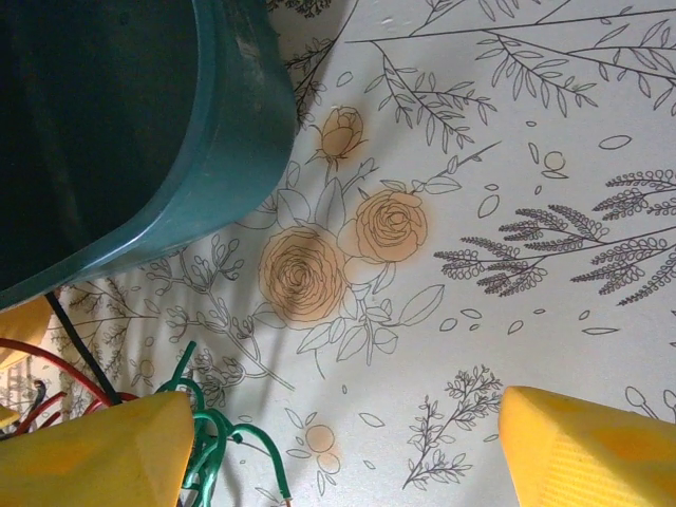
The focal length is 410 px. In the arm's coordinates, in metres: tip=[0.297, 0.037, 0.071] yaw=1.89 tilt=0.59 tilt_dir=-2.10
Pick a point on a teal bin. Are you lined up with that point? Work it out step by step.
Teal bin: pixel (149, 116)
Where the gripper would land: (411, 351)
Gap right in the picture ≈ -0.117 m
Gap up in the picture ≈ 0.098 m
Picture right, in the arm's axes = (cos(yaw), sin(yaw)) = (cos(1.89), sin(1.89)) = (-0.314, 0.949)
Picture up, in the arm's axes = (-sin(yaw), cos(yaw)) = (-0.949, -0.314)
Move = gap right · picture right + gap up · picture up = -0.117 · (-0.314, 0.949) + 0.098 · (-0.949, -0.314) = (-0.056, -0.142) m
Goal = tip + move = (0.297, 0.037) + (-0.056, -0.142) = (0.241, -0.105) m
Length of the move = √((-0.056)² + (-0.142)²) = 0.153 m
Lined up (within 0.02 m)? 0.153 ≥ 0.02, so no
